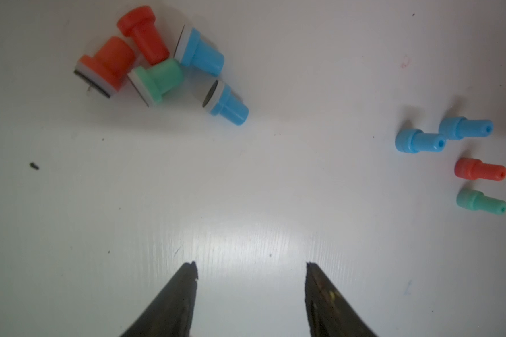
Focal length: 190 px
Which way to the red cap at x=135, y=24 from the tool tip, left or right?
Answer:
Left, judging by the image.
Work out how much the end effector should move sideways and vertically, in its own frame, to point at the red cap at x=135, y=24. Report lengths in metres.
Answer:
You'd move 0.078 metres to the left and 0.109 metres up.
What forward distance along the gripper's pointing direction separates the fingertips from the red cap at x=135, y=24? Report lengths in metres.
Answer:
Something like 0.095 metres.
